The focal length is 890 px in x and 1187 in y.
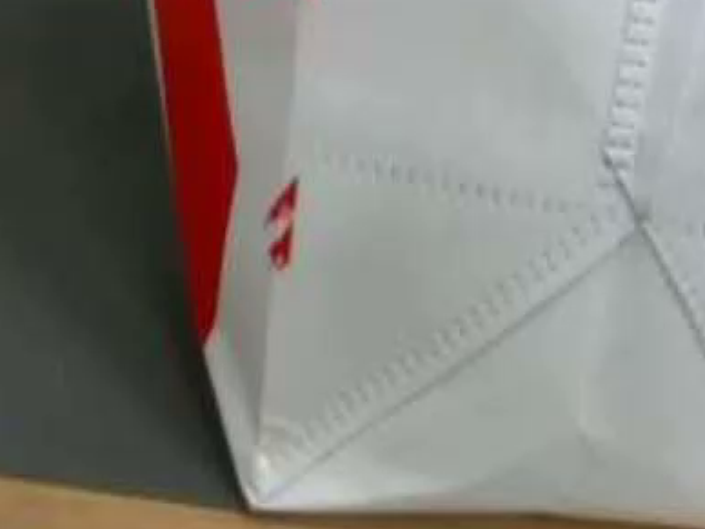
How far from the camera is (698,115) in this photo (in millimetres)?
261

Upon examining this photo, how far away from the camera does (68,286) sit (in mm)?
370

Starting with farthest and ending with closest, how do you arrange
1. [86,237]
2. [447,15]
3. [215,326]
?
[86,237] → [215,326] → [447,15]

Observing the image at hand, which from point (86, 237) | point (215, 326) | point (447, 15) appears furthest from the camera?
point (86, 237)

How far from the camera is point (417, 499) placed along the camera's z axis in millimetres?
300

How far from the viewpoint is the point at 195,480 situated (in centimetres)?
31.3

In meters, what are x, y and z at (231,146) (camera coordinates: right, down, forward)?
(-0.038, -0.028, 0.273)

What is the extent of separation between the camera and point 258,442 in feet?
0.956

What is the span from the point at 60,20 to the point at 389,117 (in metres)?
0.340

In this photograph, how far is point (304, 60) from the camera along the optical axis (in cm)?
25.0

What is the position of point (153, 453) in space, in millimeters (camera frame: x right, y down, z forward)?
(-72, 51, 318)

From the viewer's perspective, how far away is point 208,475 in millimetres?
315

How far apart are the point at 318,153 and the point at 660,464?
14.0 centimetres

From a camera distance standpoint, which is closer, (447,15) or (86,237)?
(447,15)

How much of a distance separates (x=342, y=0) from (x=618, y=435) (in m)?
0.140

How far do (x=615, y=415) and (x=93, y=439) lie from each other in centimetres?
17.9

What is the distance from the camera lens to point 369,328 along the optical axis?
0.277m

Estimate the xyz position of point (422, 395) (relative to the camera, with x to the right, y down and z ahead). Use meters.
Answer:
(0.021, 0.031, 0.285)

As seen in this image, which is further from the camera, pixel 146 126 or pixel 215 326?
pixel 146 126

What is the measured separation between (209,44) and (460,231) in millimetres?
88

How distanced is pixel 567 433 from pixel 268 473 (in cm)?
9.8

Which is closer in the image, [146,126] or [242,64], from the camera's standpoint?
[242,64]

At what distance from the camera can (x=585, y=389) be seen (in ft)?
0.943
